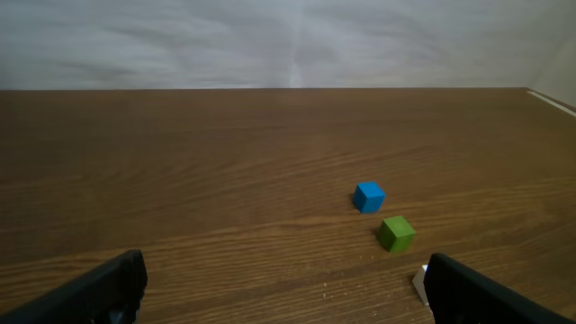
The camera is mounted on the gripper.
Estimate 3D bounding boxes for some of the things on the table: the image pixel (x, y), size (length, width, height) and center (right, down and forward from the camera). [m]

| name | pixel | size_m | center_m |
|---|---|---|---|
| green cube | [395, 234] | [0.027, 0.025, 0.027] | [0.118, 0.081, 0.324] |

